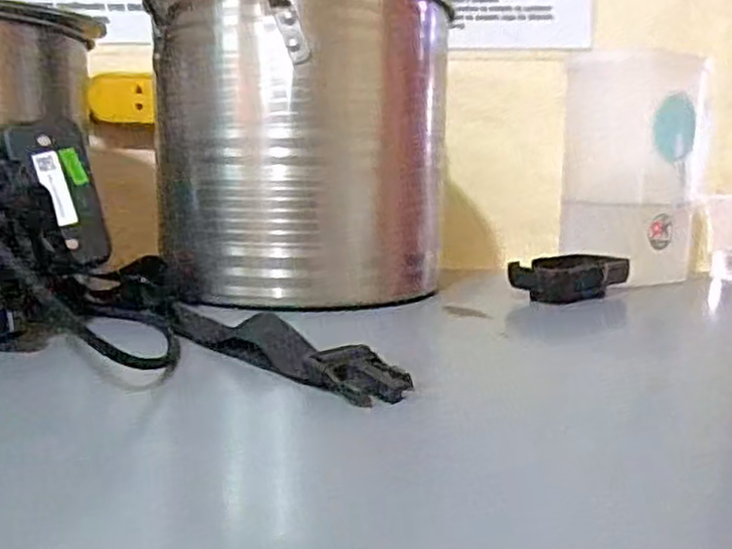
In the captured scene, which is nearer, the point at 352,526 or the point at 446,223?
the point at 352,526

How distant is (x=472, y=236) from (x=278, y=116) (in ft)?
1.152

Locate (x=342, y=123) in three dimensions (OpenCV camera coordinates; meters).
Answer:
(-0.017, -0.109, 0.515)

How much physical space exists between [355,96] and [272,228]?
0.368ft

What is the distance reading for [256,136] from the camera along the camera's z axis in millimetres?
512

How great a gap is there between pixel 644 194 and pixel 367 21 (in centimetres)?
26.7

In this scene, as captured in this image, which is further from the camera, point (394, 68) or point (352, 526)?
point (352, 526)

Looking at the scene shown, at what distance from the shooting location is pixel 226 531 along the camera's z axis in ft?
1.890

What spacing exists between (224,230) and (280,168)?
6.0 centimetres

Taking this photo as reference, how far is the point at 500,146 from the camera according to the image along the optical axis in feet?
2.614

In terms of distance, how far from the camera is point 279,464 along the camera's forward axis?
1.864ft

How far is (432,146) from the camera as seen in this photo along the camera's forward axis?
53.3cm

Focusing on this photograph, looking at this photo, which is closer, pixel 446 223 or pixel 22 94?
pixel 22 94

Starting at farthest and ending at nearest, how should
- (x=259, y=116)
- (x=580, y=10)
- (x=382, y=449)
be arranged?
(x=580, y=10)
(x=382, y=449)
(x=259, y=116)

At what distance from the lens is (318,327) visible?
1.753ft

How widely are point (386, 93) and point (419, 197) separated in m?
0.080

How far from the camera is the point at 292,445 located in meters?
0.566

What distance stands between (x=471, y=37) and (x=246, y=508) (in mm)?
533

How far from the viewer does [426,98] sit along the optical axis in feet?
1.729

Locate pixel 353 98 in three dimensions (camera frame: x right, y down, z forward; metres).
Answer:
(-0.009, -0.127, 0.512)

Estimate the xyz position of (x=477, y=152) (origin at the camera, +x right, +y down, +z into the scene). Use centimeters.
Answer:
(12.4, -13.7, 79.8)

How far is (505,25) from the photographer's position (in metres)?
0.774

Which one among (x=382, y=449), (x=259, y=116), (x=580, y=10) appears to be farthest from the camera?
(x=580, y=10)
